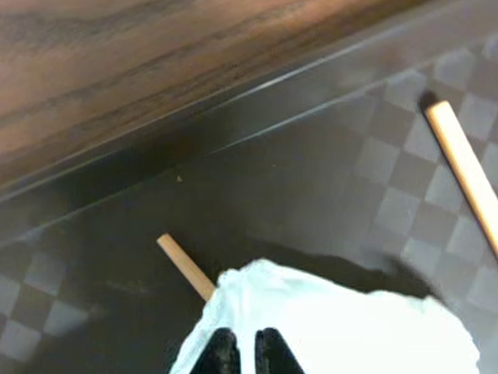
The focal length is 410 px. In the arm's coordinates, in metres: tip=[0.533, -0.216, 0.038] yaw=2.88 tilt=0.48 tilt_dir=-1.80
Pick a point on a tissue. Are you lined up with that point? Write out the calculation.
Tissue: pixel (355, 342)
Where the gripper would land: (244, 317)
Offset right in the image ≈ 0.035 m
Offset up in the image ≈ -0.007 m
Image right, in the arm's axes = (cos(yaw), sin(yaw)) = (cos(2.88), sin(2.88)) = (-0.966, 0.259)
Image up, in the arm's axes = (-sin(yaw), cos(yaw)) = (-0.259, -0.966)
Move = offset right · image right + offset up · image up = 0.035 · (-0.966, 0.259) + (-0.007) · (-0.259, -0.966) = (-0.032, 0.016) m
Target = tip + move = (0.533, -0.216) + (-0.032, 0.016) = (0.501, -0.200) m
Length of the move = √((-0.032)² + 0.016²) = 0.036 m
Lined up (within 0.02 m)? 0.036 ≥ 0.02, so no
